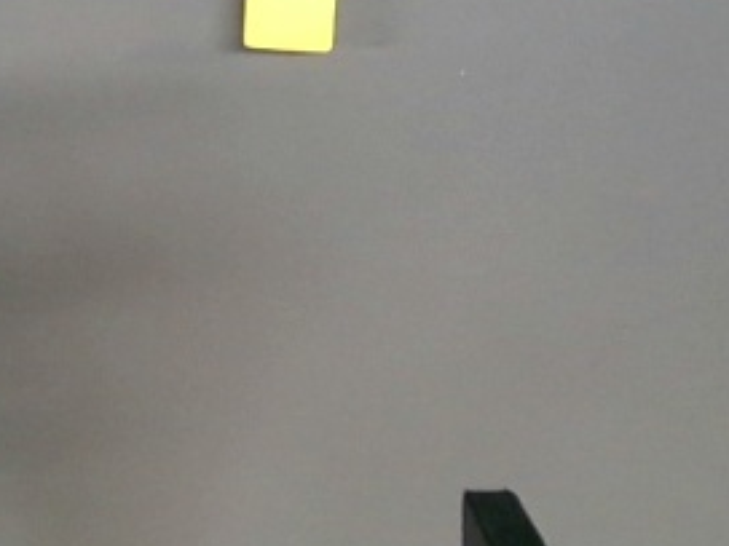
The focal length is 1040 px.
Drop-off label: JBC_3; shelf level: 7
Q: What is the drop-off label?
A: The drop-off label is JBC_3.
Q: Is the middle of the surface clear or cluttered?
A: Clear, nothing on it
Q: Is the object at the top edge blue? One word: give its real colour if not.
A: Yellow
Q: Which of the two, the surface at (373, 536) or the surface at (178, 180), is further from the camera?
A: surface at (373, 536)
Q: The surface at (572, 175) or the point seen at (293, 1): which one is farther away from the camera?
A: surface at (572, 175)
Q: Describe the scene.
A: A plain grey surface fills most of the view. A yellow object with rounded corners is partly visible at the top edge, left of centre. A dark, angular piece, probably part of the gripper, pokes in at the bottom edge.
